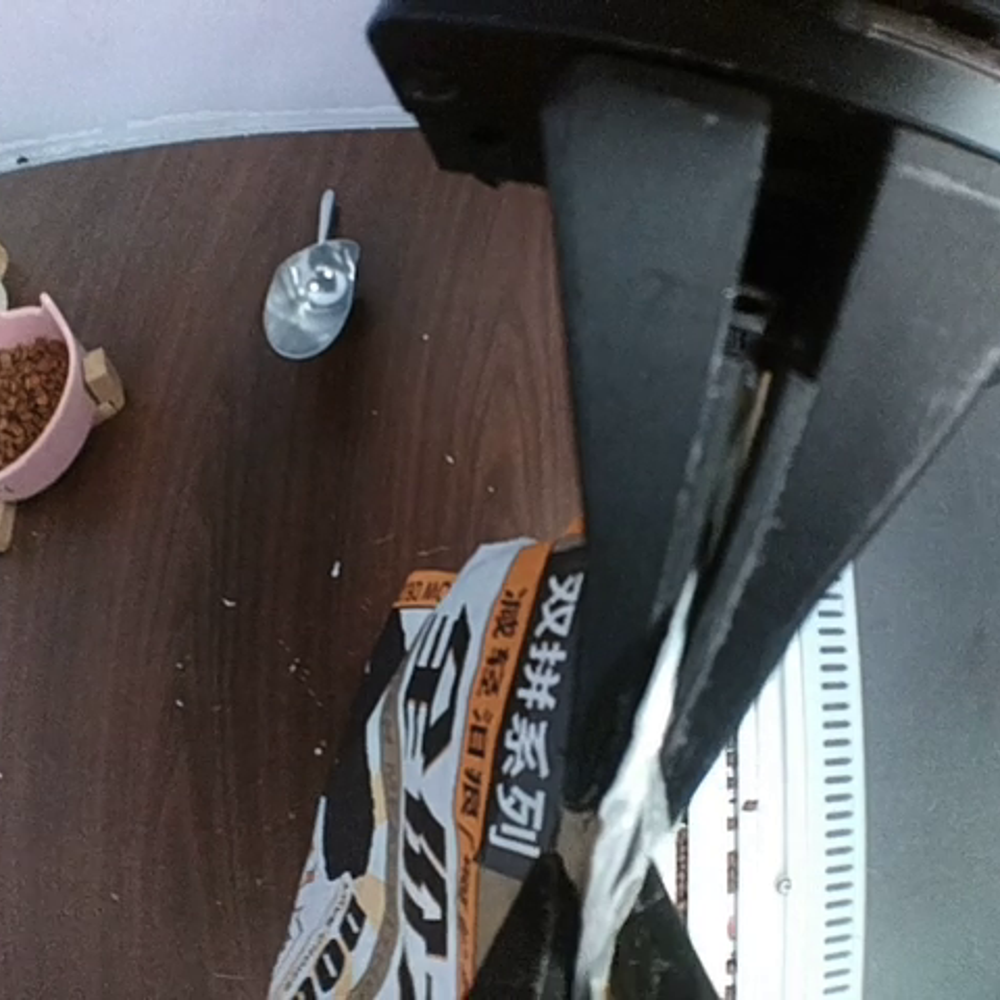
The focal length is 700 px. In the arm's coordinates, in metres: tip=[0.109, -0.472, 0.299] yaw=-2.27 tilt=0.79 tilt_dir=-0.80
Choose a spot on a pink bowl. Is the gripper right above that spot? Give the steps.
Pink bowl: at (73, 428)
Where the gripper would land: (594, 883)
Error right in the image ≈ -0.304 m
Error up in the image ≈ 0.195 m
Image right, in the arm's axes = (cos(yaw), sin(yaw)) = (cos(-2.27), sin(-2.27)) = (-0.644, -0.765)
Image up, in the arm's axes = (-sin(yaw), cos(yaw)) = (0.765, -0.644)
Move = error right × image right + error up × image up = -0.304 × (-0.644, -0.765) + 0.195 × (0.765, -0.644) = (0.345, 0.107) m
New position = tip + move = (0.109, -0.472) + (0.345, 0.107) = (0.454, -0.365) m
Distance to move = √(0.345² + 0.107²) = 0.361 m
Lined up (within 0.02 m)? 0.361 ≥ 0.02, so no
